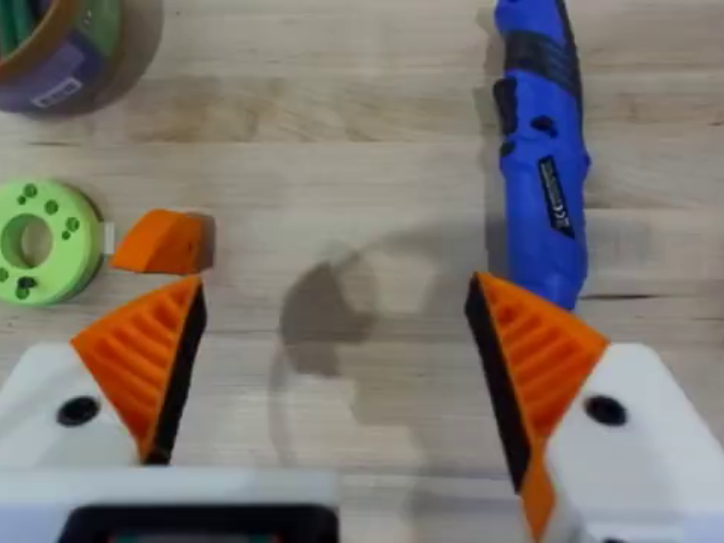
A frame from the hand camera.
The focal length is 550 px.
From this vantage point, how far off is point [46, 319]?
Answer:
382 millimetres
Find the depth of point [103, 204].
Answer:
383 millimetres
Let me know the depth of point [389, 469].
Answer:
376 millimetres
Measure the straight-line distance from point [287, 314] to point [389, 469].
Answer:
126 millimetres
